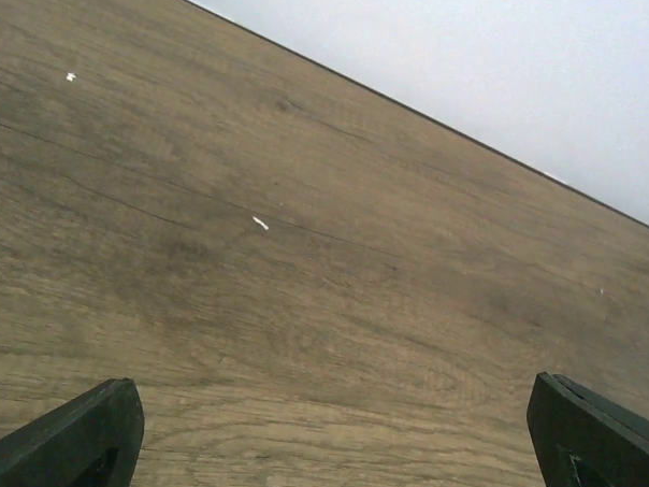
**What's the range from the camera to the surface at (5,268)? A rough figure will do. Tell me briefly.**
24 centimeters or so.

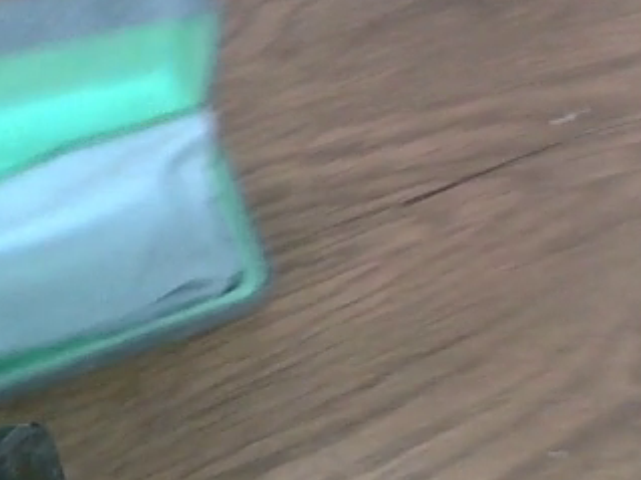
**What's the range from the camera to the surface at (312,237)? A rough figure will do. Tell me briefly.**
28 centimeters or so.

